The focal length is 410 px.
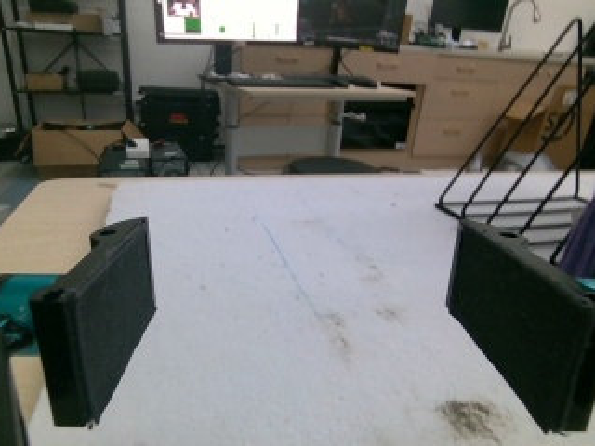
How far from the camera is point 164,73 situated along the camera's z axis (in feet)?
9.516

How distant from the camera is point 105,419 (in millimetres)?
160

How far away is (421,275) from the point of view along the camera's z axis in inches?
11.34

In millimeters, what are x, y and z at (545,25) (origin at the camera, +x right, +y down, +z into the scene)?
(2022, -1623, 3467)

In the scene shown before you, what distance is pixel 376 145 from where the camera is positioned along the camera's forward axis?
3031 millimetres

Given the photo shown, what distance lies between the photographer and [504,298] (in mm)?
88

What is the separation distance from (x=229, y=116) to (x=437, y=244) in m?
1.651

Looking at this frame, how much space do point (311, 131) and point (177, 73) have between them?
139.5cm

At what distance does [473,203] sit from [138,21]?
2974mm

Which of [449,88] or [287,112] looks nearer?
[287,112]

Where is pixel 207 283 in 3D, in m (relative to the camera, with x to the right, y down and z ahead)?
(-0.059, 0.039, 0.257)

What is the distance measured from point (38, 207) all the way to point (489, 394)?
412mm

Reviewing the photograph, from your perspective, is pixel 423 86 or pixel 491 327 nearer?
pixel 491 327

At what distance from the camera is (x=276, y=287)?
25.8 cm

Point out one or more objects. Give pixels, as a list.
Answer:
- black wire rack (519,199)

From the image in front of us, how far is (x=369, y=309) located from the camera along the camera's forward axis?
0.802ft

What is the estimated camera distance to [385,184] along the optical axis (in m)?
0.481

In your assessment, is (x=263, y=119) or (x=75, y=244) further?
(x=263, y=119)
